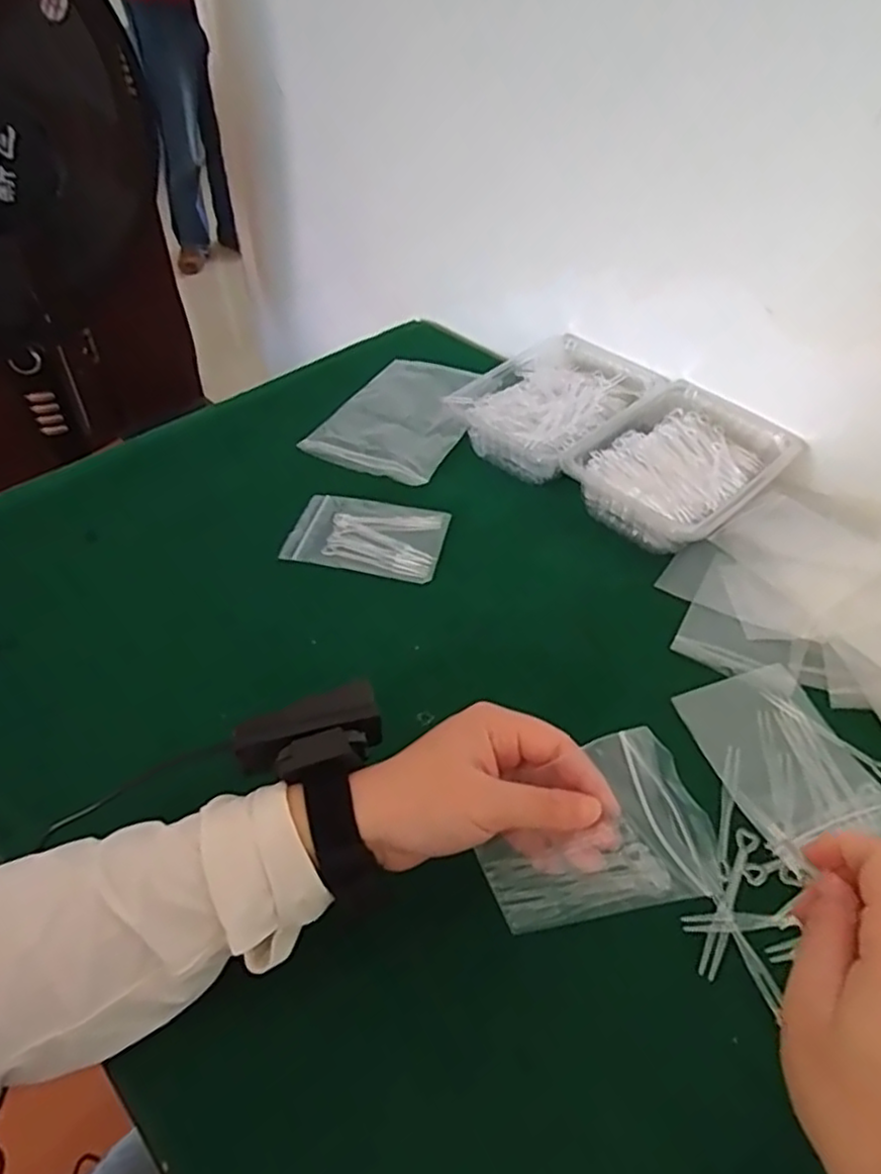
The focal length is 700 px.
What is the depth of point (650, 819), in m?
0.323
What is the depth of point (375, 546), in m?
0.557
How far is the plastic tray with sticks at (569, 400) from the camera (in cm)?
64.3
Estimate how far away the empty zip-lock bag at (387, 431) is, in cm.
66.7
